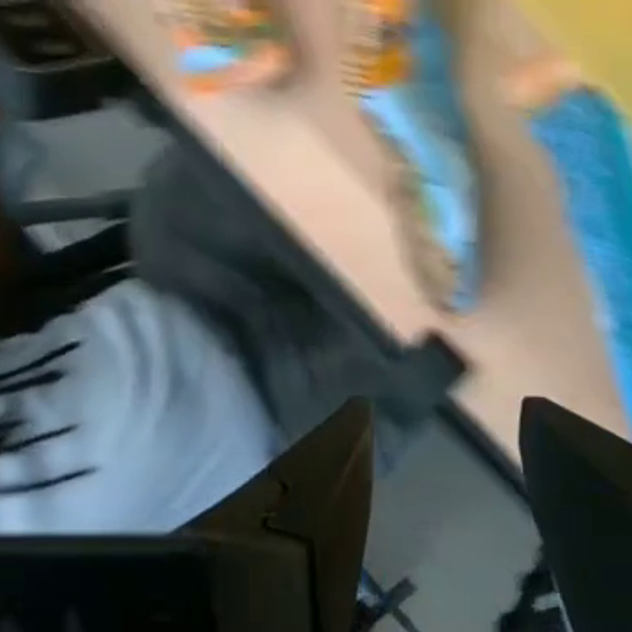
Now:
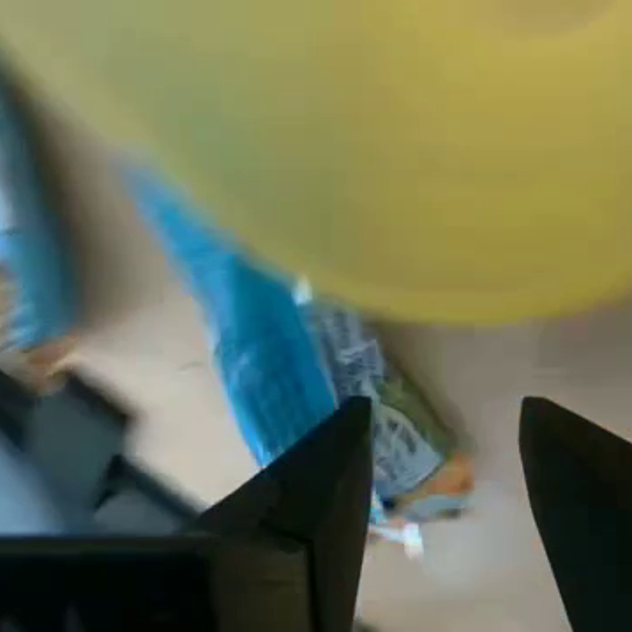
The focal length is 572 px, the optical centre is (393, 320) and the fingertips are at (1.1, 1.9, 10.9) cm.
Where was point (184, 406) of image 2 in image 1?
[515, 364]
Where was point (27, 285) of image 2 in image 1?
[468, 274]
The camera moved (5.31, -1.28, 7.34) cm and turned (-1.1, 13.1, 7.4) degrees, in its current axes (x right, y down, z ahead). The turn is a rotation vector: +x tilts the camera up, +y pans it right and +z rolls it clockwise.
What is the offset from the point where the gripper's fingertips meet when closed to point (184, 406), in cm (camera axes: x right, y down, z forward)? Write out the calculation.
Match in image 1: (515, 364)
Lens distortion: small
Corrected for the turn = (515, 364) rotated by (1.1, -13.1, -7.4) degrees = (387, 345)
Parallax in x = 387 - 184 = 203 px
Pixels from centre = 387 - 393 = -6 px
Depth = (focal length * move right - pixels from centre * move ahead) / parallax = (572 * 5.31 - (-6) * 7.34) / 203 = (3037.32 - (-44.04)) / 203 = 3081.36 / 203 = 15.2 cm
Right of the camera = (x - centre x) * depth / focal length = (184 - 393) * 15.2 / 572 = -5.6 cm
Down from the camera = (y - centre y) * depth / focal length = (406 - 320) * 15.2 / 572 = 2.3 cm
Offset = (right, down, depth) - fingertips = (-5.6, 2.3, 15.2) - (1.1, 1.9, 10.9) = (-6.7, 0.4, 4.3) cm
Between the fingers? no
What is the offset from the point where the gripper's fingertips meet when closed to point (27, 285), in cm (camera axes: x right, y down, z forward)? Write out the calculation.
Match in image 1: (468, 274)
Lens distortion: small
Corrected for the turn = (468, 274) rotated by (1.1, -13.1, -7.4) degrees = (330, 262)
Parallax in x = 330 - 27 = 303 px
Pixels from centre = 330 - 393 = -63 px
Depth = (focal length * move right - pixels from centre * move ahead) / parallax = (572 * 5.31 - (-63) * 7.34) / 303 = (3037.32 - (-462.42)) / 303 = 3499.74 / 303 = 11.6 cm
Right of the camera = (x - centre x) * depth / focal length = (27 - 393) * 11.6 / 572 = -7.4 cm
Down from the camera = (y - centre y) * depth / focal length = (285 - 320) * 11.6 / 572 = -0.7 cm
Offset = (right, down, depth) - fingertips = (-7.4, -0.7, 11.6) - (1.1, 1.9, 10.9) = (-8.5, -2.6, 0.7) cm
Between the fingers? no
